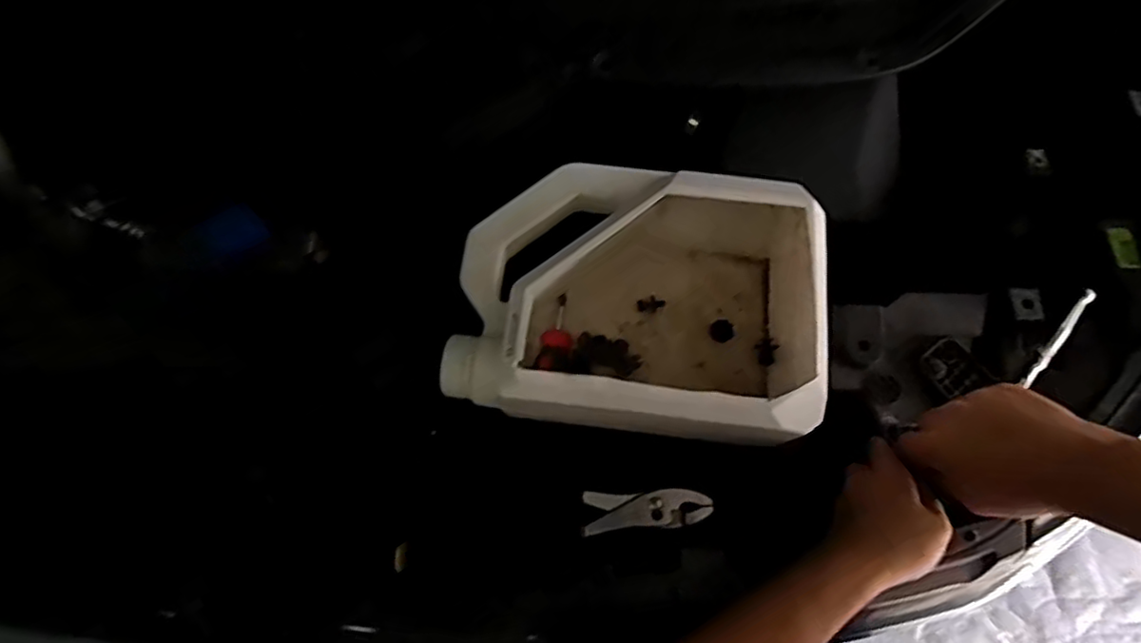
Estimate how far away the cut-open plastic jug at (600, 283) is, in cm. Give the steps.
Edge pixels: (443, 347), (829, 347)
Physical size across the line of sight ≈ 31.4 cm
Apparent size = 829 − 443 = 386 px
Focal length ≈ 620 px
Distance = focal length × physical size / apparent size = 620 × 31.4 / 386 = 50.4 cm
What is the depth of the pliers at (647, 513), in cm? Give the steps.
Edge pixels: (585, 504), (712, 500)
Physical size across the line of sight ≈ 10.3 cm
Apparent size = √((712 − 585)² + (504 − 500)²) = 127 px
Distance = focal length × physical size / apparent size = 620 × 10.3 / 127 = 50.3 cm
